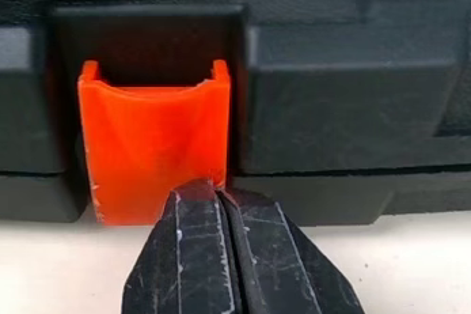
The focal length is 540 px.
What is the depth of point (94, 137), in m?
0.102
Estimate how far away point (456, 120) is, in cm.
10.1
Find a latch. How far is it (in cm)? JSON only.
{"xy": [155, 135], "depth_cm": 9.9}
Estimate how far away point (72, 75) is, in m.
0.102
